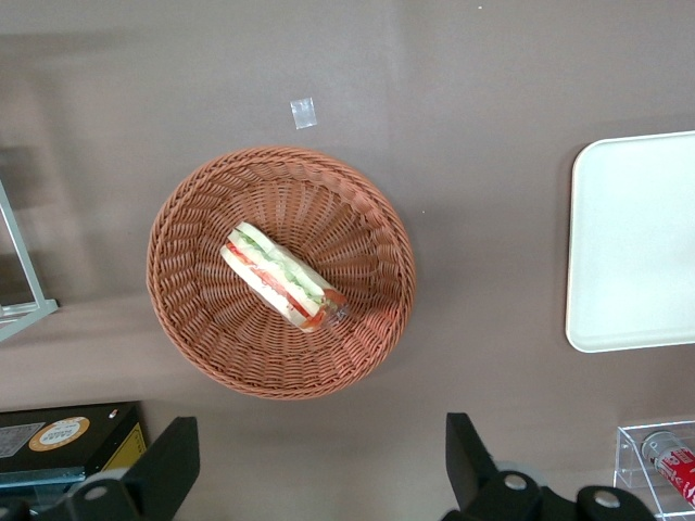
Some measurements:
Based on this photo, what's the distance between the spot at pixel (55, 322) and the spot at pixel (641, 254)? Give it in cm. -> Roughly 74.2 cm in a straight line.
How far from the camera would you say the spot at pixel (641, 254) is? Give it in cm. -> Somewhere near 51.0 cm.
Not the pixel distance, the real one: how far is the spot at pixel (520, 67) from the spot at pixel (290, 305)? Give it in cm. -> Roughly 35.7 cm.
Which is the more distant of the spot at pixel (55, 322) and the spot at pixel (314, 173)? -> The spot at pixel (55, 322), it's more distant.
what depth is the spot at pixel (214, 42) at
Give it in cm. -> About 45.3 cm.
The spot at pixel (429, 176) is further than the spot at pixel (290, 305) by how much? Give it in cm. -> The spot at pixel (429, 176) sits 8.4 cm further back.
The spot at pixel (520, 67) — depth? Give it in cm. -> It's 45.8 cm away.
